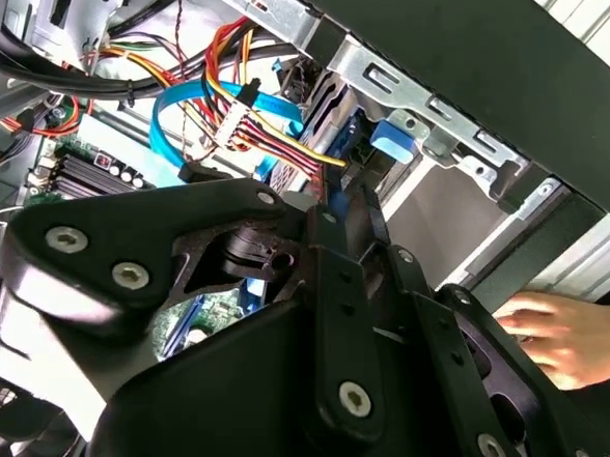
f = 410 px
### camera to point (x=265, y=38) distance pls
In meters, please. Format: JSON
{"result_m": 0.215}

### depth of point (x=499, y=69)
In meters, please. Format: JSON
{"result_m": 0.127}

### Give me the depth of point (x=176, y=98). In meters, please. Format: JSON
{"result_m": 0.160}

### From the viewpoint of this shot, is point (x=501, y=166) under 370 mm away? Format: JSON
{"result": true}

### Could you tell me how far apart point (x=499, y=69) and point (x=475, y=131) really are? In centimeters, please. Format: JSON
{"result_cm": 2.2}

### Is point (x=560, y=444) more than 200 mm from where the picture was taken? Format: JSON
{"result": false}

